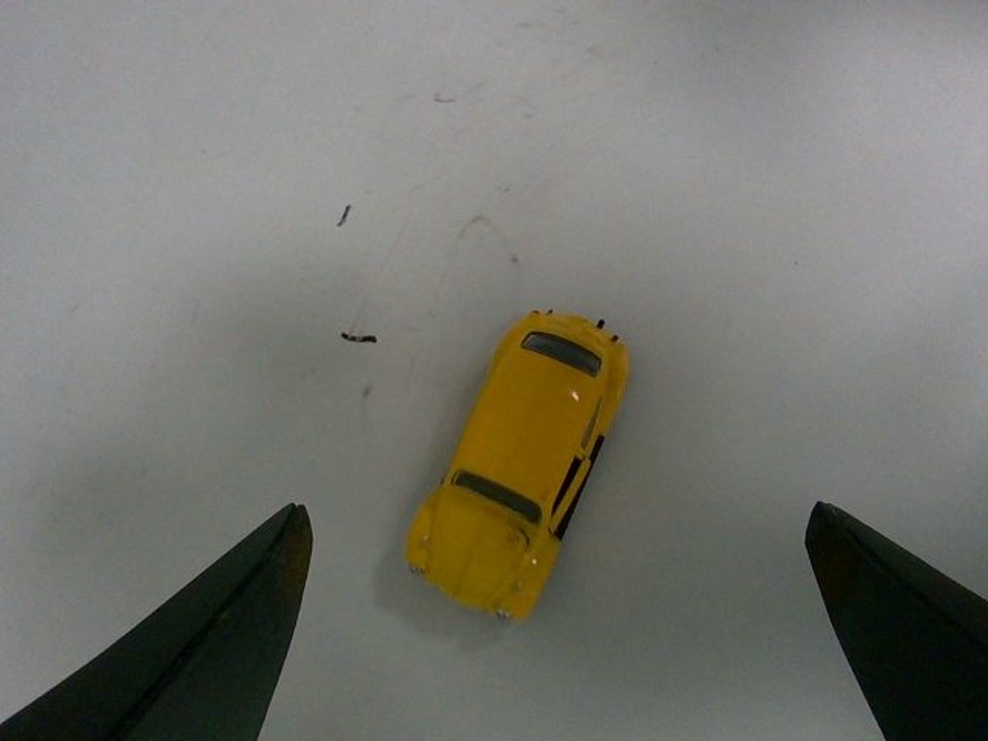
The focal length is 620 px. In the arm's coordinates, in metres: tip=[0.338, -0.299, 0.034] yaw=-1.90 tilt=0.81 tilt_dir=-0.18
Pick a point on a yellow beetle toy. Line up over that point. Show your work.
Yellow beetle toy: pixel (524, 460)
Spot straight below the gripper: (560, 529)
Gap right in the image ≈ -0.010 m
Gap up in the image ≈ 0.019 m
Image right, in the arm's axes = (cos(yaw), sin(yaw)) = (cos(-1.90), sin(-1.90)) = (-0.323, -0.946)
Image up, in the arm's axes = (-sin(yaw), cos(yaw)) = (0.946, -0.323)
Move = gap right × image right + gap up × image up = -0.010 × (-0.323, -0.946) + 0.019 × (0.946, -0.323) = (0.021, 0.003) m
New position = tip + move = (0.338, -0.299) + (0.021, 0.003) = (0.359, -0.296) m
Length of the move = √(0.021² + 0.003²) = 0.021 m
Lined up to begin with (within 0.02 m)? 0.021 ≥ 0.02, so no
